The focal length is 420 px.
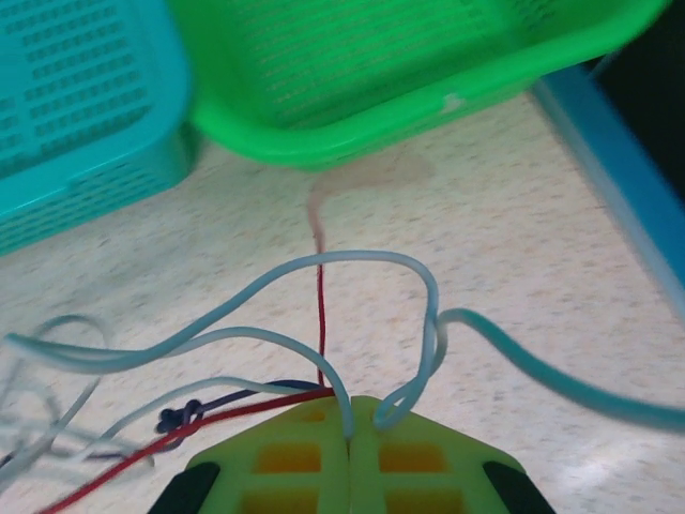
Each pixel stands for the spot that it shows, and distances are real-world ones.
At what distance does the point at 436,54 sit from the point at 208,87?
190mm

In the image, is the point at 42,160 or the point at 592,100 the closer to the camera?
the point at 42,160

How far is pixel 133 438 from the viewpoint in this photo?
0.815 ft

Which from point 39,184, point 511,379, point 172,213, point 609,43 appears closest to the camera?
point 39,184

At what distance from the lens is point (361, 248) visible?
275 mm

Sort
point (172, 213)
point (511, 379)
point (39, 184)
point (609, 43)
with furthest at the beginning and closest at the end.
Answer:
point (172, 213)
point (511, 379)
point (609, 43)
point (39, 184)

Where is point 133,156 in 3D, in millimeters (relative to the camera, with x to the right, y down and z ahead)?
(-90, -45, 177)

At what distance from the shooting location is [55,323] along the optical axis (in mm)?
264

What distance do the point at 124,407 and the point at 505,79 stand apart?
0.279m

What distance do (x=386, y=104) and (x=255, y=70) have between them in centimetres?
14.9

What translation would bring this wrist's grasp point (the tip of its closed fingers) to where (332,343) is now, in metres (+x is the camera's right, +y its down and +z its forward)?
(-0.009, 0.016, 0.169)

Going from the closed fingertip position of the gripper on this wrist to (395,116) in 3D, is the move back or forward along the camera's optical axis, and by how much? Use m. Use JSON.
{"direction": "forward", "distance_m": 0.097}

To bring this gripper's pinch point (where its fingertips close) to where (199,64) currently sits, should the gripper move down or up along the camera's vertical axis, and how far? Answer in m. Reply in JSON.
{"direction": "up", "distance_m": 0.121}

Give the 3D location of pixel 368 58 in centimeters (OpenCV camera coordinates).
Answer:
(1.8, -14.7, 30.3)

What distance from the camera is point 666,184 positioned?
29.3cm

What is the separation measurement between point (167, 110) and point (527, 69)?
0.543 ft

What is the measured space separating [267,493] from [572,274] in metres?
0.267

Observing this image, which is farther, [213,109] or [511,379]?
[511,379]

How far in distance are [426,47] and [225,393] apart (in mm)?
277

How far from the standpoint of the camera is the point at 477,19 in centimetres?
31.0

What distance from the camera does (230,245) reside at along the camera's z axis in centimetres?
27.6

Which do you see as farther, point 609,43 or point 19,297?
point 19,297

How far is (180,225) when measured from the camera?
27.9cm

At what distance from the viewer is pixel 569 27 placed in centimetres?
24.9

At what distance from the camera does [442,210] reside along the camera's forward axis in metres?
0.281

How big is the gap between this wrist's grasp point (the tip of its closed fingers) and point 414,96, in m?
0.151

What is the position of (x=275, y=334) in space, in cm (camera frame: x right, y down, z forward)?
(-4.2, 4.5, 26.0)
